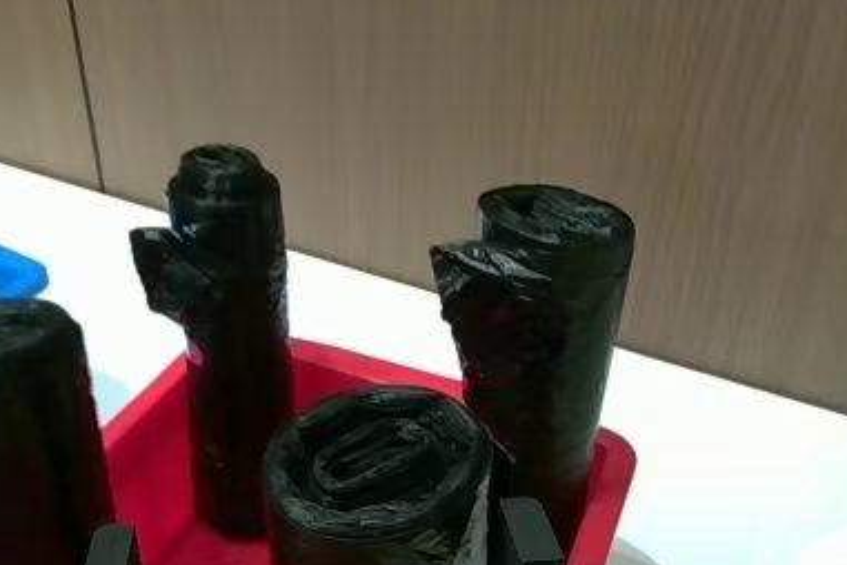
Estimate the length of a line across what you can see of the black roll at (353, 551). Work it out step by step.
Actual span ≈ 4.4 cm
Edge pixels: (270, 547), (485, 558)
Span in the image = √((485 - 270)² + (558 - 547)²) = 215 px
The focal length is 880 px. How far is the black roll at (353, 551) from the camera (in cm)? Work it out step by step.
Depth = focal length × actual span / span in the image = 880 × 4.4 / 215 = 18.0 cm
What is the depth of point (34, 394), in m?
0.208
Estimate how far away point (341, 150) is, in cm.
52.5
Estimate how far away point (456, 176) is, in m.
0.488
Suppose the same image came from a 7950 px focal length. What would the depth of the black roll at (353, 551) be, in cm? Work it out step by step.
Depth = focal length × actual span / span in the image = 7950 × 4.4 / 215 = 162.7 cm
